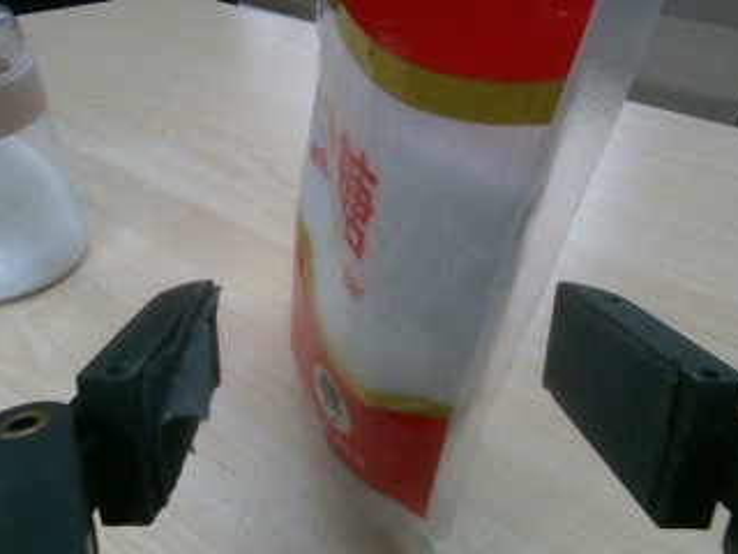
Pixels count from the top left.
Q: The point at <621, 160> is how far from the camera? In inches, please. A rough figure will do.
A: 15 inches.
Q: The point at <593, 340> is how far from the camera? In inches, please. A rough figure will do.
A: 4 inches.
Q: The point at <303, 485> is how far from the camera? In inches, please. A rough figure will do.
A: 7 inches.
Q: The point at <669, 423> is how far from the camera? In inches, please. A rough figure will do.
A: 3 inches.
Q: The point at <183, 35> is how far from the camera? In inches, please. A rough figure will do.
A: 21 inches.
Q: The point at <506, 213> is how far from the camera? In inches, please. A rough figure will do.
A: 3 inches.
